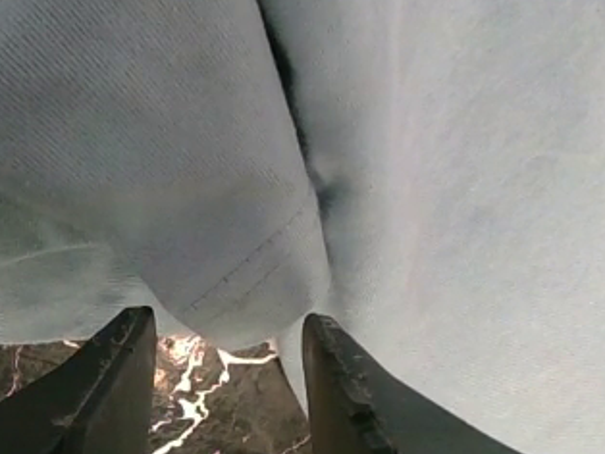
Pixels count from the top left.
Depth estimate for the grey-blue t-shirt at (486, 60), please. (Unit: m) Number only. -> 0.179
